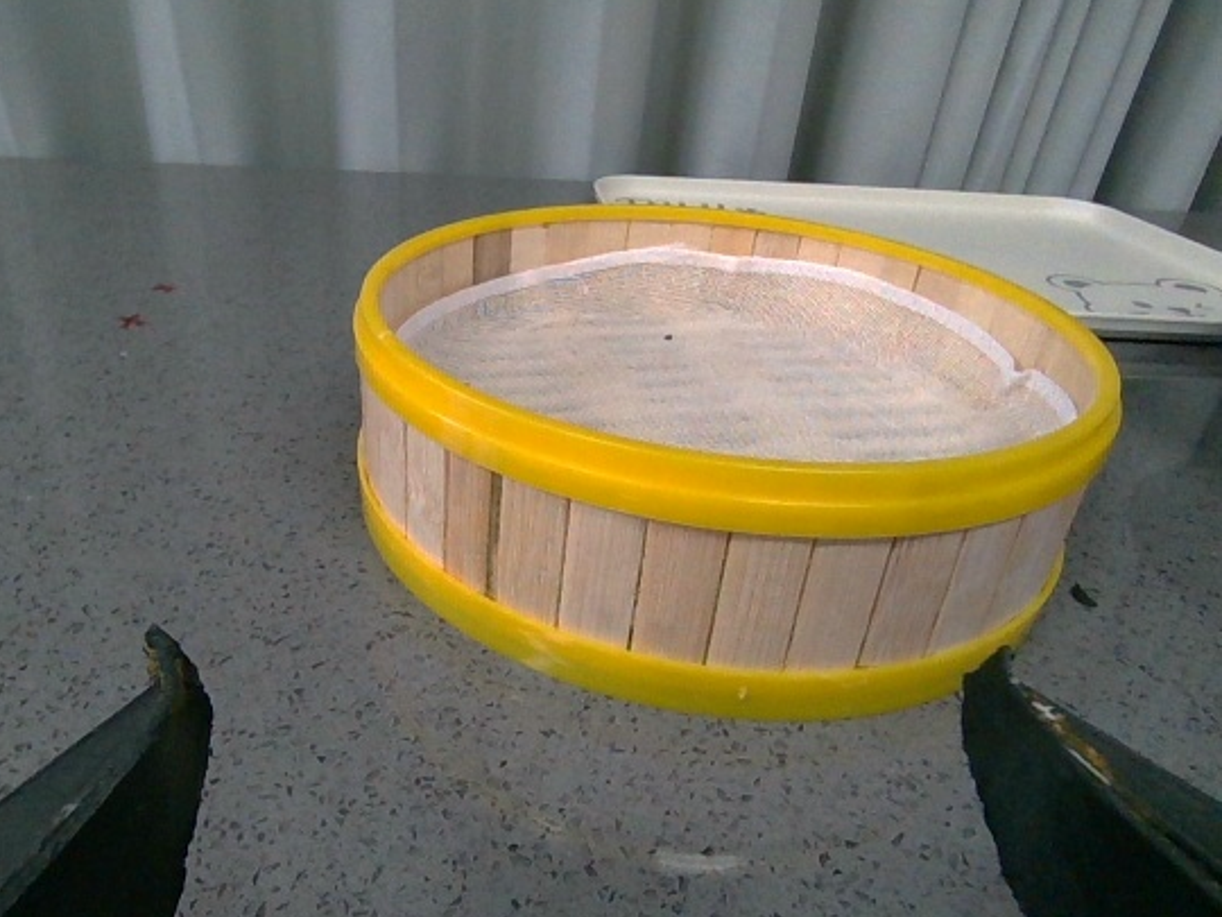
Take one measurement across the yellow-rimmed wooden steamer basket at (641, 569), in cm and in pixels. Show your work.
True span ≈ 17.8 cm
Edges: (363, 427), (1081, 499)
Span in pixels = √((1081 - 363)² + (499 - 427)²) = 722 px
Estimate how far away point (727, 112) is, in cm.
69.4
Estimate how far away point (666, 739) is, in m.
0.206
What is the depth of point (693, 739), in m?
0.206
